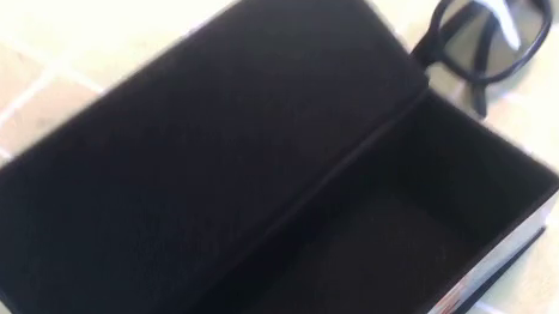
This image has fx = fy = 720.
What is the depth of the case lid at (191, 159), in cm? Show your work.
Physical span ≈ 16.0 cm
Endpoints: (7, 304), (375, 16)
Span in pixels = √((375 − 7)² + (304 − 16)²) = 467 px
Distance = focal length × physical span ÷ span in pixels = 720 × 16.0 ÷ 467 = 24.7 cm
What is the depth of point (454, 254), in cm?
27.6
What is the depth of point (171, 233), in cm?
23.2
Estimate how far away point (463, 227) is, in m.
0.280
